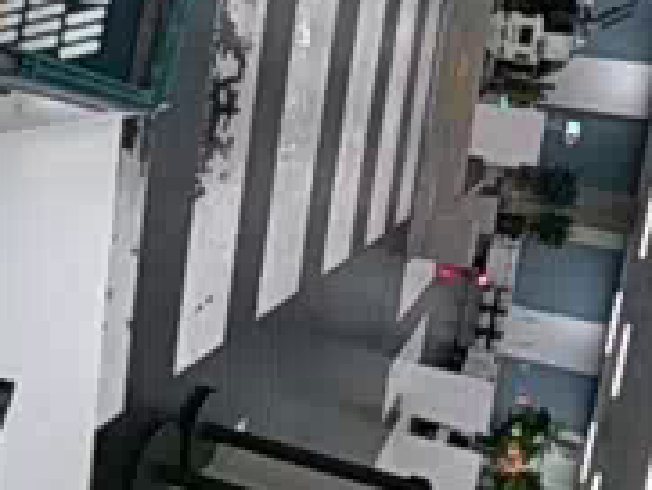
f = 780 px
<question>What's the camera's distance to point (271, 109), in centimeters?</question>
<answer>309.0 cm.</answer>
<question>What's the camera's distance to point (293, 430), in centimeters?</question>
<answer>440.3 cm.</answer>
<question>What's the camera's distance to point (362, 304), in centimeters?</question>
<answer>549.5 cm.</answer>
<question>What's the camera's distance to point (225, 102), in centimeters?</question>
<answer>265.4 cm.</answer>
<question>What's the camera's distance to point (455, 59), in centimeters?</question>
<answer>695.1 cm.</answer>
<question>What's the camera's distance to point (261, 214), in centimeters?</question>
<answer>321.4 cm.</answer>
